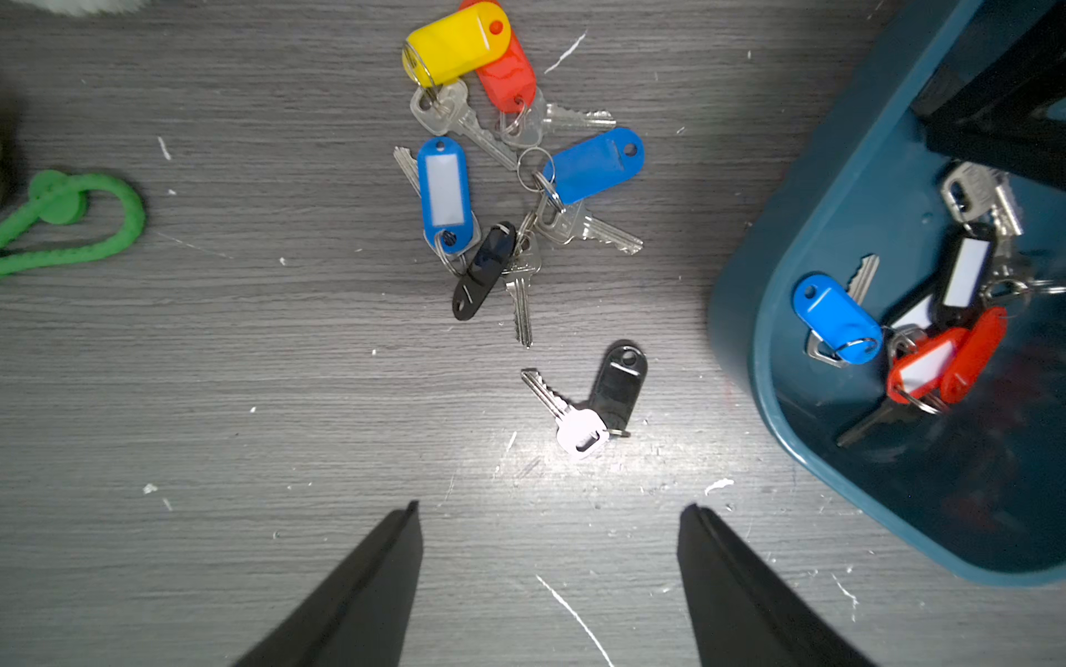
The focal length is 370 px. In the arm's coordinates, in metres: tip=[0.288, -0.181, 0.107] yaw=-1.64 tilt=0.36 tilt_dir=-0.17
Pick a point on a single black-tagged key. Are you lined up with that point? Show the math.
Single black-tagged key: pixel (600, 398)
Spot straight below the gripper: (533, 405)
Gap right in the image ≈ 0.034 m
Gap up in the image ≈ 0.004 m
Image right, in the arm's axes = (cos(yaw), sin(yaw)) = (cos(-1.64), sin(-1.64)) = (-0.069, -0.998)
Image up, in the arm's axes = (-sin(yaw), cos(yaw)) = (0.998, -0.069)
Move = gap right × image right + gap up × image up = 0.034 × (-0.069, -0.998) + 0.004 × (0.998, -0.069) = (0.002, -0.034) m
New position = tip + move = (0.288, -0.181) + (0.002, -0.034) = (0.290, -0.215) m
Distance to move = √(0.002² + (-0.034)²) = 0.034 m
Lined up (within 0.02 m)? 0.034 ≥ 0.02, so no
